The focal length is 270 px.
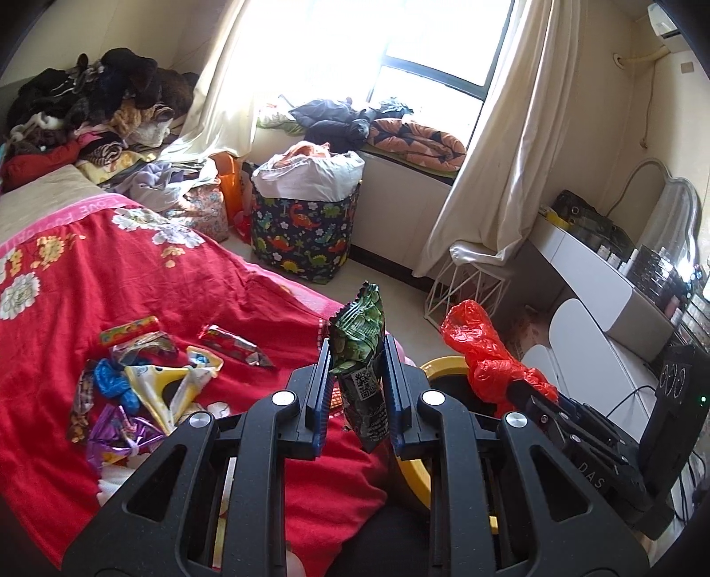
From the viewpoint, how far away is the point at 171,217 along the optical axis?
3.547 ft

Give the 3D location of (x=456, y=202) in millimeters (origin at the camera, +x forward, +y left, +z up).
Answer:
(1209, -488, 383)

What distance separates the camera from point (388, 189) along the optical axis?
56.27 inches

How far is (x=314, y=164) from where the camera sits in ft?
3.50

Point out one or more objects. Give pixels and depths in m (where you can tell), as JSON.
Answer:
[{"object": "dinosaur-print laundry basket", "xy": [306, 227], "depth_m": 1.180}, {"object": "red floral blanket", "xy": [133, 284], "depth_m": 0.297}, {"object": "red bag", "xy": [484, 355], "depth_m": 0.189}, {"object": "white desk", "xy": [613, 284]}]

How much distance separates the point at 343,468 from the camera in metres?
0.22

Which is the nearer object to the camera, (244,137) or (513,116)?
(513,116)

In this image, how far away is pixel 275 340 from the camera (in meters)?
0.33

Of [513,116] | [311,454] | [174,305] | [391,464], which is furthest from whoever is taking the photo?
[513,116]

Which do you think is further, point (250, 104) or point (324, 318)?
point (250, 104)

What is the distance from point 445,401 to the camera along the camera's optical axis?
7.6 centimetres

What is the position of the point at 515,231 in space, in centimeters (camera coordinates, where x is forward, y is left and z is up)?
(108.0, -73.5, 23.3)

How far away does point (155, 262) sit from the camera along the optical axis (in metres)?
0.35

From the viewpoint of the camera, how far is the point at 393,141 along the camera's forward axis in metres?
1.33

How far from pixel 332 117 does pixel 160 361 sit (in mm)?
1544

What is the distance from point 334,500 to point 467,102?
2.32 meters

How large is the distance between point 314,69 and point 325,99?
29.99 inches

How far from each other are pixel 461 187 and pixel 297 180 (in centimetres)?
75.0
